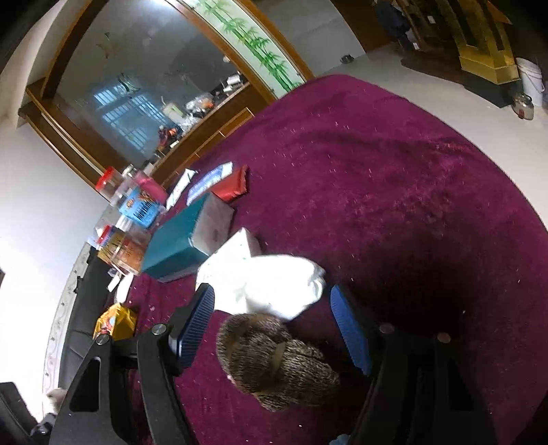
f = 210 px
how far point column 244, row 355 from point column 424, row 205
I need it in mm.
154 mm
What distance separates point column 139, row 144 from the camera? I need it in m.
1.273 m
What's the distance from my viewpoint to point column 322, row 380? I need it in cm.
8.3 cm
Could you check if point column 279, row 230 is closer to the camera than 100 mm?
nope
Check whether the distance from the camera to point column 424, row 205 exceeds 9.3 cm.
yep
